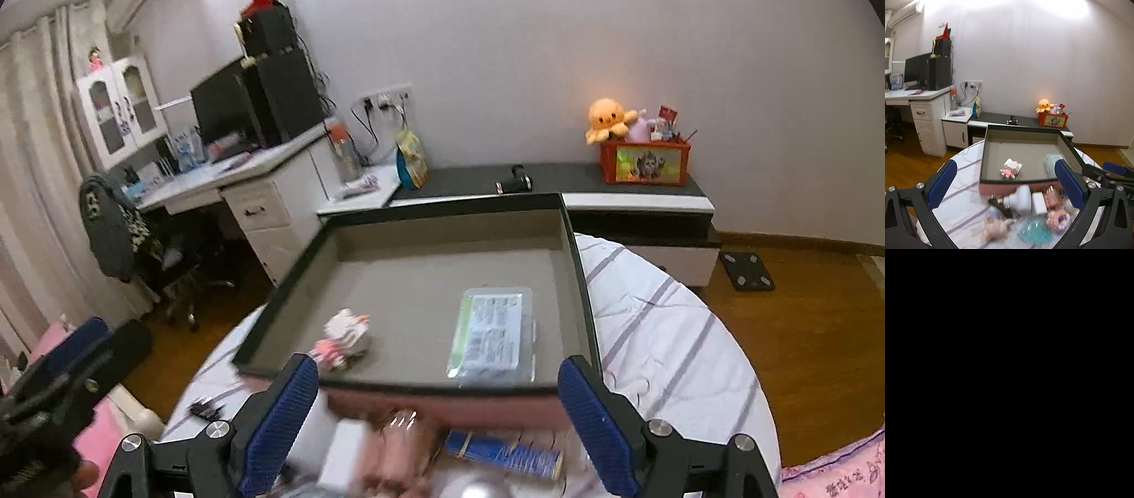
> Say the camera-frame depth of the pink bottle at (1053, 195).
Roughly 21.0 centimetres.
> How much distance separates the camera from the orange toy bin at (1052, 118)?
It's 130.8 centimetres away.
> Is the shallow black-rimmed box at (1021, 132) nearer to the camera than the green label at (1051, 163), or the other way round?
That would be the green label.
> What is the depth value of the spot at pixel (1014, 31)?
The spot at pixel (1014, 31) sits about 106.3 centimetres away.
